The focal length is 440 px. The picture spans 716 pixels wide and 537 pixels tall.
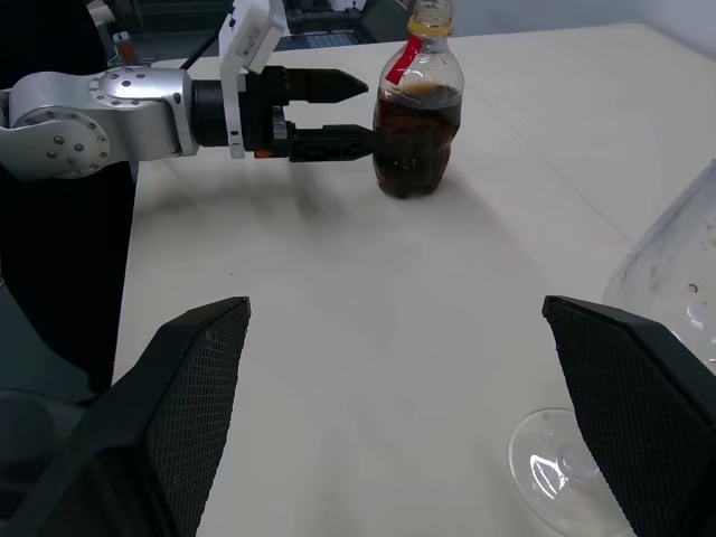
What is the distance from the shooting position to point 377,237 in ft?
1.212

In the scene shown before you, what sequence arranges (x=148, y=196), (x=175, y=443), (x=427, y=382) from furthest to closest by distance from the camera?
(x=148, y=196) > (x=427, y=382) > (x=175, y=443)

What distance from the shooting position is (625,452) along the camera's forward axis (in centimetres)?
7.2

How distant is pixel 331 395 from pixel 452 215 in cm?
20.5

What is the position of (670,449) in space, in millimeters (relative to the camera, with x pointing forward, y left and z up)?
(63, -46, -26)

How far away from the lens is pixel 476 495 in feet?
0.755

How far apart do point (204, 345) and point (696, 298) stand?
0.136m

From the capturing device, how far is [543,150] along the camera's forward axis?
479 millimetres

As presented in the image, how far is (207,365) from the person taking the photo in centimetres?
7.6

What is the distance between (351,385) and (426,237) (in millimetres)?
153

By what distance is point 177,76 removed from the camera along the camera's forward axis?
307 millimetres

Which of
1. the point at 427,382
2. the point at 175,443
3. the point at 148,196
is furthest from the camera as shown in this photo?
the point at 148,196

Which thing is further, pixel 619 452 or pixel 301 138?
pixel 301 138

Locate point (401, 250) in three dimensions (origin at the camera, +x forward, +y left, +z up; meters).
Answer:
(0.360, -0.040, 0.016)

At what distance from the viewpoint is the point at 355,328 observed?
303mm

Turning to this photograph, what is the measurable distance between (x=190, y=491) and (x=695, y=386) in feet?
0.250

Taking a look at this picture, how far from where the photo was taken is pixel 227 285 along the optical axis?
331 mm

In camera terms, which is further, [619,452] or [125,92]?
[125,92]

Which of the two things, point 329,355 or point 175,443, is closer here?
point 175,443

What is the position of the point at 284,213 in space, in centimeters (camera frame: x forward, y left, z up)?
(38.7, 5.9, 4.9)

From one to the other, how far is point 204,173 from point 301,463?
0.977ft

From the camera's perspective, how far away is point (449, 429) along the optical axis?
0.254 meters

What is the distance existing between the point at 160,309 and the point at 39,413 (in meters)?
0.170
